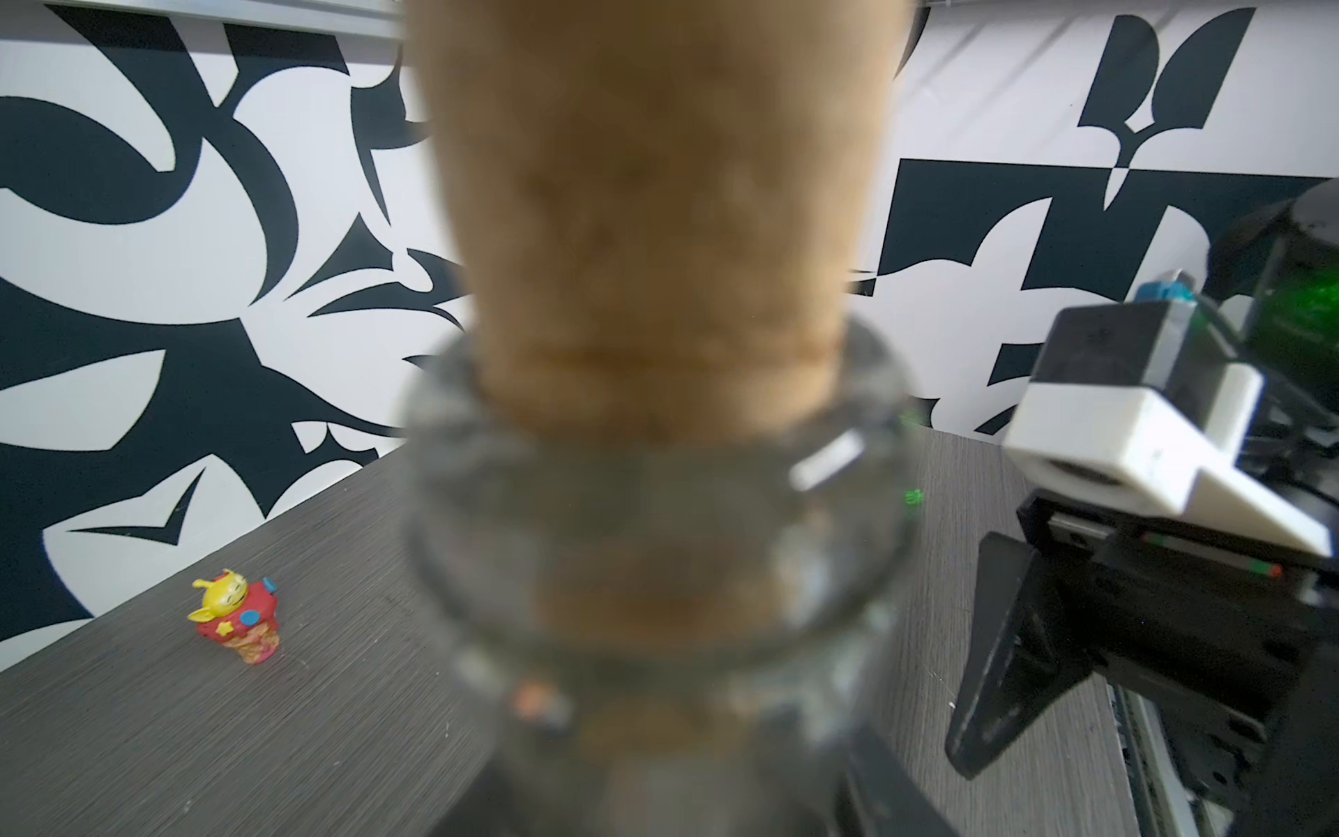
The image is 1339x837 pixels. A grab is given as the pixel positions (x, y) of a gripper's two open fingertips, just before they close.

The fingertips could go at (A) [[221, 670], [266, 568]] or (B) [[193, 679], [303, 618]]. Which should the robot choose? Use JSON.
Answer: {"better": "A", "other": "misses"}

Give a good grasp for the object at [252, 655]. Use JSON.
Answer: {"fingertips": [[181, 652], [295, 584]]}

